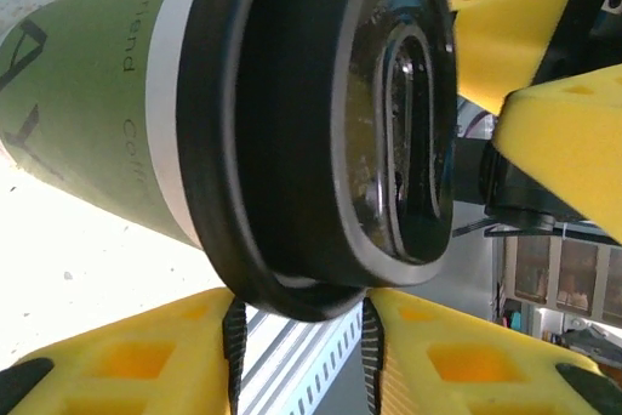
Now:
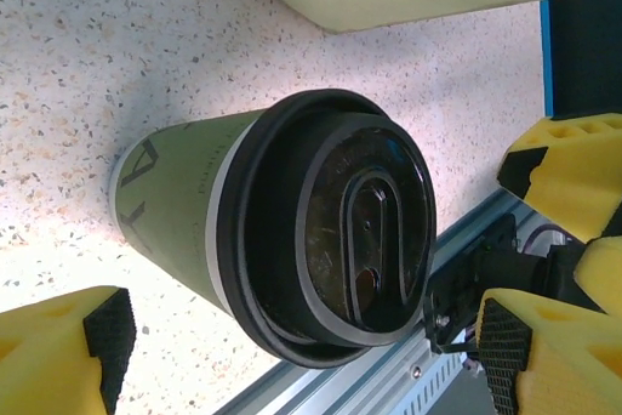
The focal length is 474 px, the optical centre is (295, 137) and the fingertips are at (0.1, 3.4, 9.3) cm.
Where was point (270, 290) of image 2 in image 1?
[273, 218]
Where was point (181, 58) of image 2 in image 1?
out of view
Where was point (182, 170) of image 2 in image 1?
[89, 45]
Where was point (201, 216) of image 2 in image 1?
[136, 107]
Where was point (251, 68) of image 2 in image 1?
out of view
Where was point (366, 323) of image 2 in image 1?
[410, 253]
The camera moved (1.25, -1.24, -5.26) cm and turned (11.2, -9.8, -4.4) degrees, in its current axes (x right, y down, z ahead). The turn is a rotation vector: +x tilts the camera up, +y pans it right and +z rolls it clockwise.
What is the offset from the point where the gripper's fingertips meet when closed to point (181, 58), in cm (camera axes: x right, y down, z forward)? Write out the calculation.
In image 1: out of view, so can't triangulate
Depth by eye ~ 24.1 cm
Right of the camera = (x - centre x) * depth / focal length = (181 - 295) * 24.1 / 474 = -5.8 cm
Down from the camera = (y - centre y) * depth / focal length = (58 - 137) * 24.1 / 474 = -4.0 cm
Offset = (right, down, depth) - fingertips = (-5.8, -4.0, 24.1) - (0.1, 3.4, 9.3) = (-5.9, -7.4, 14.8) cm
Between the fingers? no
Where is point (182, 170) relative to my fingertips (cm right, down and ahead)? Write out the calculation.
In image 1: (89, 45)
Lens distortion: small
Corrected for the turn = (89, 45) rotated by (-11.2, 9.8, 4.4) degrees = (186, 130)
Parallax in y = 130 - 170 = -40 px
Pixels from centre = 130 - 137 = -7 px
Depth = (focal length * move down - pixels from centre * move ahead) / parallax = (474 * (-1.24) - (-7) * (-5.26)) / (-40) = (-587.76 - 36.82) / (-40) = -624.58 / (-40) = 15.6 cm
Right of the camera = (x - centre x) * depth / focal length = (182 - 295) * 15.6 / 474 = -3.7 cm
Down from the camera = (y - centre y) * depth / focal length = (170 - 137) * 15.6 / 474 = 1.1 cm
Offset = (right, down, depth) - fingertips = (-3.7, 1.1, 15.6) - (0.1, 3.4, 9.3) = (-3.8, -2.3, 6.3) cm
Between the fingers? no
